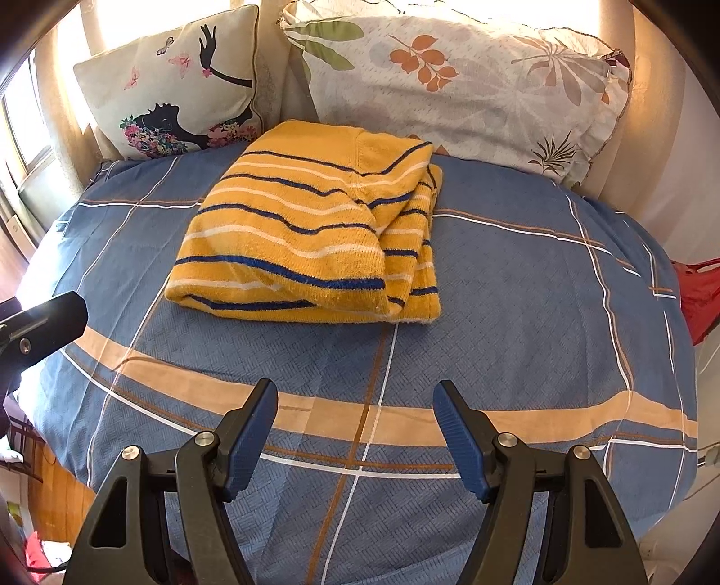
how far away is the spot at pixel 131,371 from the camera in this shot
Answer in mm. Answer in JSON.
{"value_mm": 164}
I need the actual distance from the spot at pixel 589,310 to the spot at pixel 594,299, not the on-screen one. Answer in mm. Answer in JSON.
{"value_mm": 19}
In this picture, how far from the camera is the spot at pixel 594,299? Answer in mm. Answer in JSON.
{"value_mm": 200}
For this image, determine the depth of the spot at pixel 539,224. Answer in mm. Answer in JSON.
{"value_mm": 255}
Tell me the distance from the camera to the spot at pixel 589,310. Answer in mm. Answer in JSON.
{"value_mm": 195}
